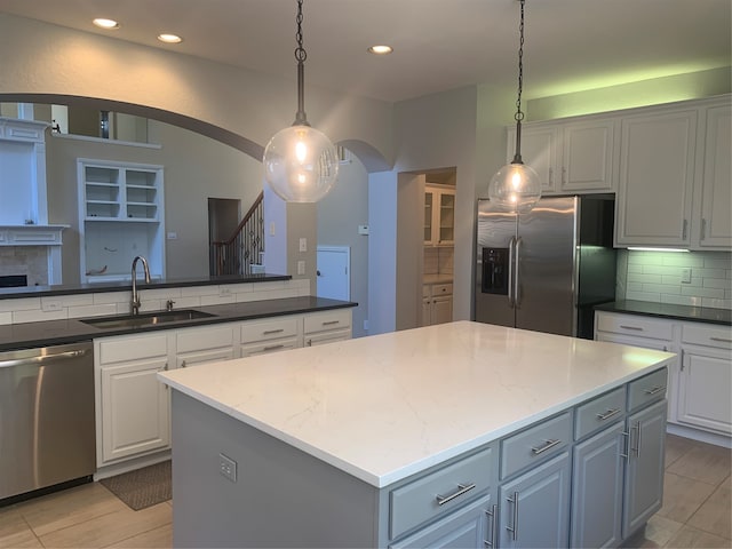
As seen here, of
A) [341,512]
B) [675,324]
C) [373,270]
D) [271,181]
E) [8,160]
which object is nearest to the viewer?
[341,512]

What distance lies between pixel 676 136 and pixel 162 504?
414 cm

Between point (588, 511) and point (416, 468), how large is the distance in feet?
3.77

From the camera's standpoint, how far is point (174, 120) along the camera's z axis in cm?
395

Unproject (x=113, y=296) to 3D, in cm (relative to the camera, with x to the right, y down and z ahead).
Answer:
(-164, 15, 351)

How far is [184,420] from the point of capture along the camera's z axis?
2.02 metres

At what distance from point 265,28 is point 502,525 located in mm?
2986

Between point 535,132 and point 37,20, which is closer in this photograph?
point 37,20

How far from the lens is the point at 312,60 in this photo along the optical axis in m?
3.88

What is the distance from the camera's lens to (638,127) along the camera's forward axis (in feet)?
13.5

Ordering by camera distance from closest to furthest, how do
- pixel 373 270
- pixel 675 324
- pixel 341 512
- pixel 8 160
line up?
pixel 341 512, pixel 675 324, pixel 373 270, pixel 8 160

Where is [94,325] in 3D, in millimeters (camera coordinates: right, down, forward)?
(-1692, 317, 3352)

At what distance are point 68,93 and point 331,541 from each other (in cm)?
313

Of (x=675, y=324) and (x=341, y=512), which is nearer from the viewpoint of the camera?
(x=341, y=512)

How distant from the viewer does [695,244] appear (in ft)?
12.7

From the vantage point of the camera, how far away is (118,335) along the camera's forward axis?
118 inches

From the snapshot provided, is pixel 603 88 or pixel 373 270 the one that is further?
pixel 373 270

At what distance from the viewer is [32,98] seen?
3.31m

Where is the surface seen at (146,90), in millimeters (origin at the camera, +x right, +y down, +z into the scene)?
(-1481, -1241, 3637)

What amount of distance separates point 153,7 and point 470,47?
1.99 metres

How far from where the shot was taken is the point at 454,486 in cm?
148

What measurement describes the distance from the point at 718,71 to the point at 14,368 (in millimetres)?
5021

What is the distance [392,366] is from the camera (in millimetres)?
2246
